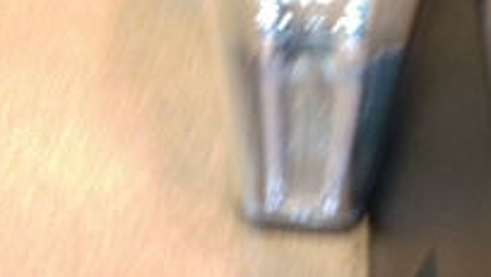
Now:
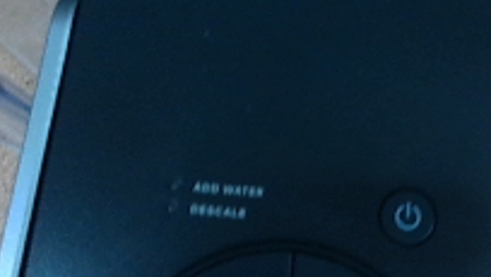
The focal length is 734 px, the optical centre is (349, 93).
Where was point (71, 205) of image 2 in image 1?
out of view
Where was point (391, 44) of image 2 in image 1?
out of view
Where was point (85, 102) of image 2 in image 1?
out of view
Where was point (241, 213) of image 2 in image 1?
out of view
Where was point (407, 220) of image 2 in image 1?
out of view
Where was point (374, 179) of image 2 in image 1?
out of view
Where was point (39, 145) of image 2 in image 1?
out of view
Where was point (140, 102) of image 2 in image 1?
out of view
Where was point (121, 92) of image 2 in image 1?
out of view
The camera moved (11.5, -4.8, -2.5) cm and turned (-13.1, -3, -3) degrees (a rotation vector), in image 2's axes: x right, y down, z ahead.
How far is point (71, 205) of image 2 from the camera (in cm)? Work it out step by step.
In image 1: out of view, so can't triangulate
Depth by eye: about 15.5 cm
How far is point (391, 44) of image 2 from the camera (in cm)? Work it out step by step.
In image 1: out of view, so can't triangulate
Depth by eye: about 17.1 cm
